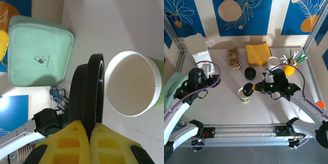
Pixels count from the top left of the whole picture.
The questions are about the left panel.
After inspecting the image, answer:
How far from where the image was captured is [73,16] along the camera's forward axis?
542 millimetres

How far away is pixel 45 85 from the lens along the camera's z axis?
1.964ft

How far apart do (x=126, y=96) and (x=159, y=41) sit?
0.14m

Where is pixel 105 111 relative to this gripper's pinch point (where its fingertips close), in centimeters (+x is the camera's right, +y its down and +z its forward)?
(6.1, 4.9, 28.5)

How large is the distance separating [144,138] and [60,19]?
680 mm

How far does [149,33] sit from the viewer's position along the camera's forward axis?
0.848ft

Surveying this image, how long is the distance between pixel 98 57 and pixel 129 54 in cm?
8.7

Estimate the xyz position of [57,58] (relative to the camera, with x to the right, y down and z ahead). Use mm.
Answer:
(-96, -93, 545)

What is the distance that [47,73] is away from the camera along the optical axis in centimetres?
56.4

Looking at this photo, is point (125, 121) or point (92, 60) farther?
point (125, 121)

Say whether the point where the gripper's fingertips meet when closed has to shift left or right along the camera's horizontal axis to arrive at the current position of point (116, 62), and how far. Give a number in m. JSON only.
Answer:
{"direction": "right", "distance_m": 0.046}

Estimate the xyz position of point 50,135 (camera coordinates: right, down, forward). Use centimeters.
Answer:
(-10.9, 18.4, 46.8)

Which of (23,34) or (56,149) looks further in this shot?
(23,34)

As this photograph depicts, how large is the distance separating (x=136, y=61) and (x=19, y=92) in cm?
66.5

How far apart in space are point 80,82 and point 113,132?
50mm

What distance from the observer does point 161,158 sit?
0.793 feet

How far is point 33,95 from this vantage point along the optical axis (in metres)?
0.76

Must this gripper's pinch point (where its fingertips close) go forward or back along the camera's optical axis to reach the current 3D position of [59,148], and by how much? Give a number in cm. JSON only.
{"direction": "back", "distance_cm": 3.0}

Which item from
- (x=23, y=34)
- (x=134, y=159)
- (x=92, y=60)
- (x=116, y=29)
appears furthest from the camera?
(x=23, y=34)

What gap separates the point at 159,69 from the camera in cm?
15.4

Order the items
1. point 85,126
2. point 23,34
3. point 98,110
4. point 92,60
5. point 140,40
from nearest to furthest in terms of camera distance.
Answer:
1. point 85,126
2. point 92,60
3. point 98,110
4. point 140,40
5. point 23,34

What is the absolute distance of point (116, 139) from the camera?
0.07 meters

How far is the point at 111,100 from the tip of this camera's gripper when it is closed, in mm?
113

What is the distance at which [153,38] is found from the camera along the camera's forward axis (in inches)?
9.93

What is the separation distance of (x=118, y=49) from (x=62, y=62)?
29.1 cm

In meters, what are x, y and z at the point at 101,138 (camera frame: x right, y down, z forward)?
(0.010, 0.030, 0.070)

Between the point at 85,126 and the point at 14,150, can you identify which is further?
the point at 14,150
